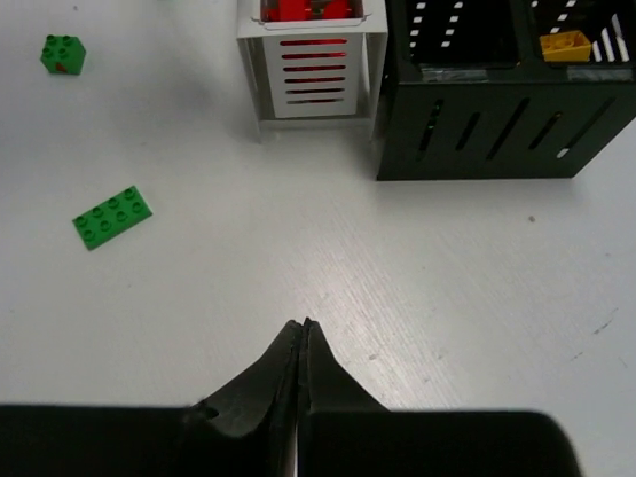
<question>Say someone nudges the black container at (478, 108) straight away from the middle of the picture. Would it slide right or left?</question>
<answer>right</answer>
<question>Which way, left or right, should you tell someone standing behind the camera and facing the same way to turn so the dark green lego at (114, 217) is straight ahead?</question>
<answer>left</answer>
